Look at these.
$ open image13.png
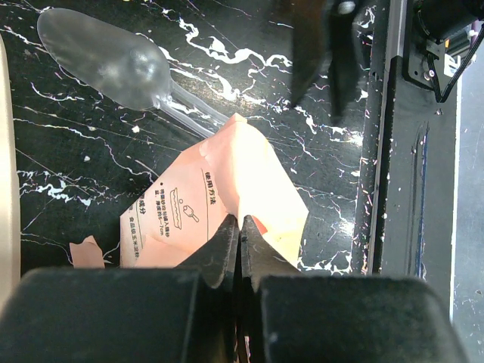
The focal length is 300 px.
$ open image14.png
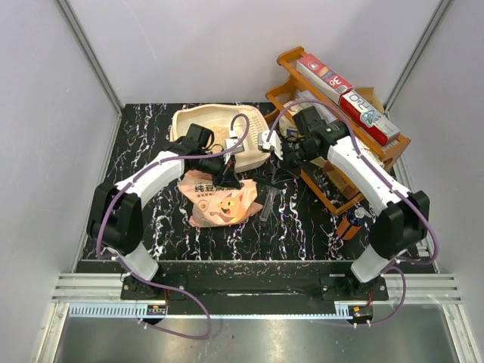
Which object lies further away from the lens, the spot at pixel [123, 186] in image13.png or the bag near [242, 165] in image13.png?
The spot at pixel [123, 186] in image13.png is farther.
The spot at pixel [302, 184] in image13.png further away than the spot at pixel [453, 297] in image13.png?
No
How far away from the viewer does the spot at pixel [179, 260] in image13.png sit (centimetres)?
I'd estimate 16.4 cm.
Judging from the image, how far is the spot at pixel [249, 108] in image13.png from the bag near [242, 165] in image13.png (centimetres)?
Somewhere around 19.2 cm.
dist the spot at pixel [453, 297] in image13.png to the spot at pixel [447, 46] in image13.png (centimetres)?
About 36.1 cm.
